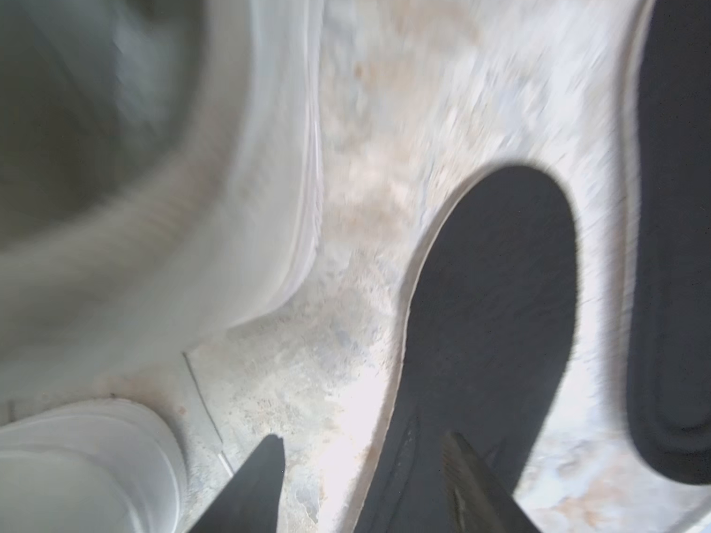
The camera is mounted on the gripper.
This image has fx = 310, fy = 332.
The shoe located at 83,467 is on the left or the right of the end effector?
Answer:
left
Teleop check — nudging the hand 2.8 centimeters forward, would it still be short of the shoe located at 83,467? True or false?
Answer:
false
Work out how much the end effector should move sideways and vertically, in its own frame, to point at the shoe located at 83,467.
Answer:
left 11.0 centimeters and down 3.3 centimeters
